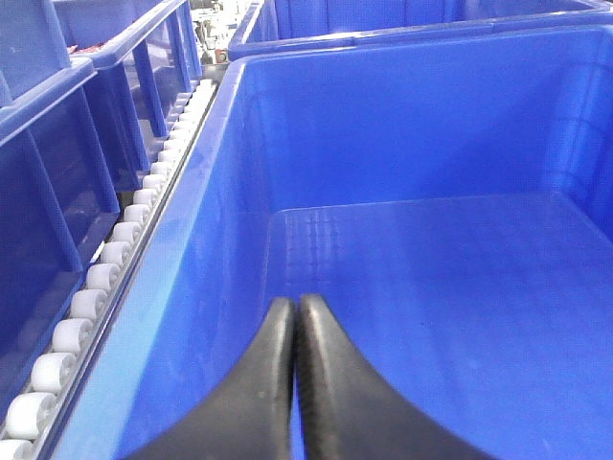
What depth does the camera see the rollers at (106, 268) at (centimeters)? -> Around 44.5 cm
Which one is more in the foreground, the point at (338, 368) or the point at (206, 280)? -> The point at (338, 368)
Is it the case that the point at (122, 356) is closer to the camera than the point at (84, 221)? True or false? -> True
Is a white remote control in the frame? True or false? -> False
